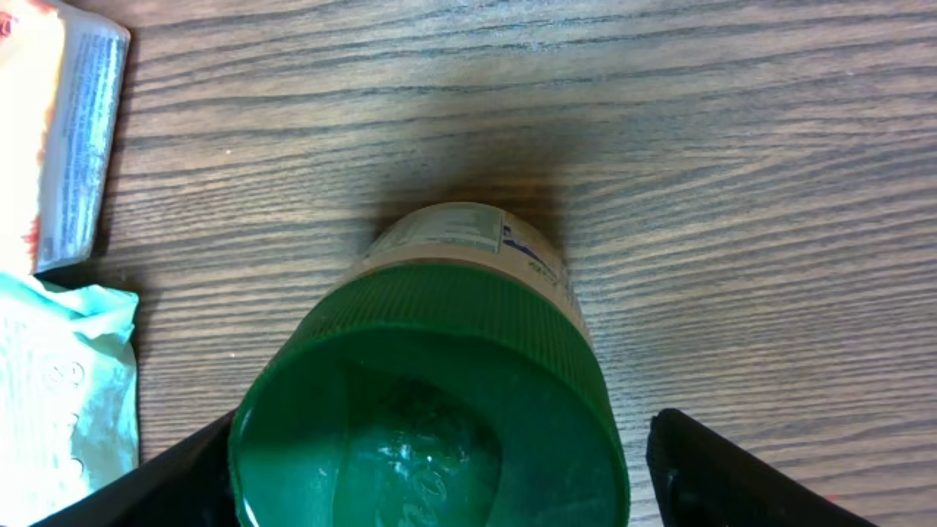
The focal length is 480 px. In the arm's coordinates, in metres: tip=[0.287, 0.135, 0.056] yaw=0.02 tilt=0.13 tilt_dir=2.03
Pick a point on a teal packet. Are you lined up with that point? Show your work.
Teal packet: pixel (69, 439)
Spot straight below the gripper: (463, 435)
Offset right in the image ~ -0.135 m
Offset up in the image ~ -0.042 m
Image right, in the arm's axes = (cos(yaw), sin(yaw)) = (cos(0.02), sin(0.02)) = (1.000, 0.020)
Image up, in the arm's axes = (-sin(yaw), cos(yaw)) = (-0.020, 1.000)
Move = offset right * image right + offset up * image up = -0.135 * (1.000, 0.020) + (-0.042) * (-0.020, 1.000) = (-0.134, -0.045) m
Goal = tip + move = (0.287, 0.135) + (-0.134, -0.045) = (0.153, 0.090) m
Length of the move = sqrt((-0.134)**2 + (-0.045)**2) = 0.141 m
Lined up (within 0.02 m)? 0.141 >= 0.02, so no
